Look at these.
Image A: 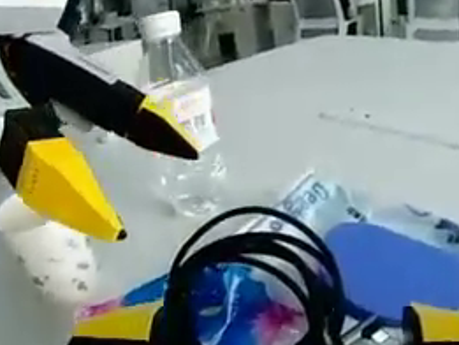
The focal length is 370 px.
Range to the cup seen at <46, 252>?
21.3cm, roughly.
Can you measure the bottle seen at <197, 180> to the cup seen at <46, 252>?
Approximately 14.3cm.
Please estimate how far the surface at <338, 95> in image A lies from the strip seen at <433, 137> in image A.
Around 20.5cm.
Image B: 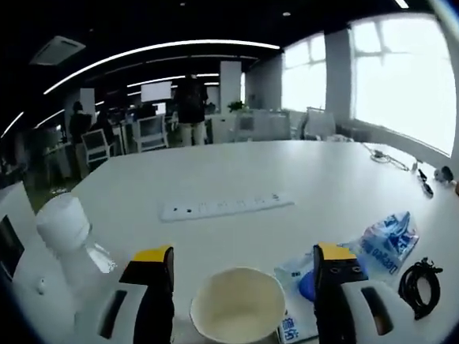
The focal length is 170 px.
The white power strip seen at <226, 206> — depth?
Its depth is about 35.4cm.
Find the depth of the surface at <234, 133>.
About 230.4cm from the camera.
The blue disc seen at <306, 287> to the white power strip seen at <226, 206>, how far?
Roughly 23.4cm.
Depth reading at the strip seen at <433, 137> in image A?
The strip seen at <433, 137> in image A sits about 37.1cm away.
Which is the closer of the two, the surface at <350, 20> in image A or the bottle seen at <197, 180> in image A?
Should be the bottle seen at <197, 180> in image A.
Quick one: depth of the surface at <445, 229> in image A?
It's 23.4cm away.
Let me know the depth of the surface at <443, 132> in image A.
37.8cm, roughly.
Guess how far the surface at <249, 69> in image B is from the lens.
About 540.8cm.
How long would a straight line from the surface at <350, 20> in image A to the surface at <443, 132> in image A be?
Around 283.9cm.
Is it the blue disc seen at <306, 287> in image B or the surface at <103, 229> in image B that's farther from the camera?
My answer is the surface at <103, 229> in image B.
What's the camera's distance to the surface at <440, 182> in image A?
Somewhere near 29.7cm.
